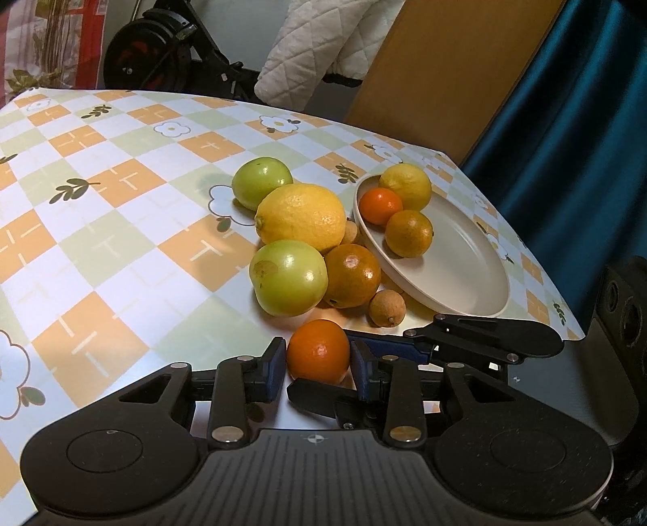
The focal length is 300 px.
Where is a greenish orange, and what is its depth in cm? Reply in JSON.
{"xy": [409, 234], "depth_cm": 24.9}
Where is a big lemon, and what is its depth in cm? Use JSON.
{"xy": [301, 218], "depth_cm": 19.3}
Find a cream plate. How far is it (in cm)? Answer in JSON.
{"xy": [464, 275], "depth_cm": 29.9}
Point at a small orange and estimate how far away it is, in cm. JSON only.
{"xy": [318, 344], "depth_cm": 14.7}
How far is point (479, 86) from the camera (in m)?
0.520
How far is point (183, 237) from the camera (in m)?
0.203
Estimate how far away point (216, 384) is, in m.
0.085
